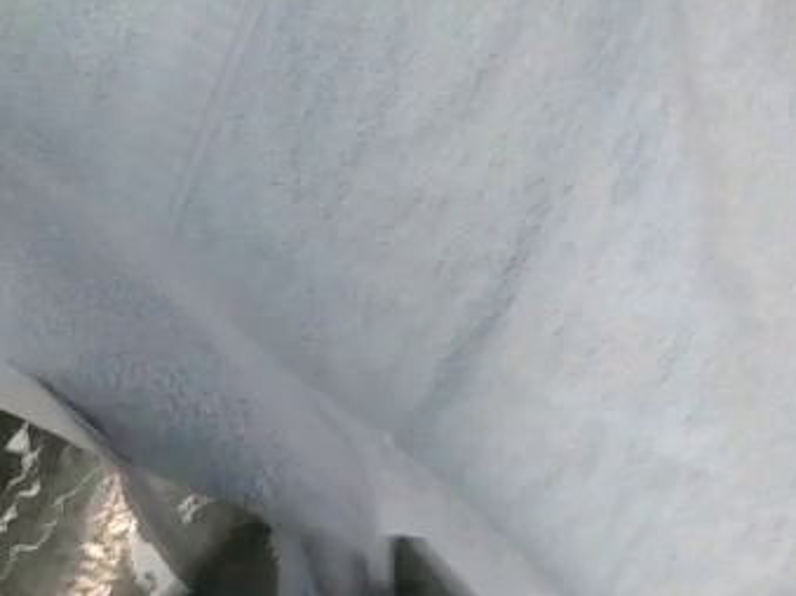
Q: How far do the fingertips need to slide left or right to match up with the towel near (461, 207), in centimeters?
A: 3.6 cm to the right
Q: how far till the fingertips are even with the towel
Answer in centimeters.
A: around 14.6 cm
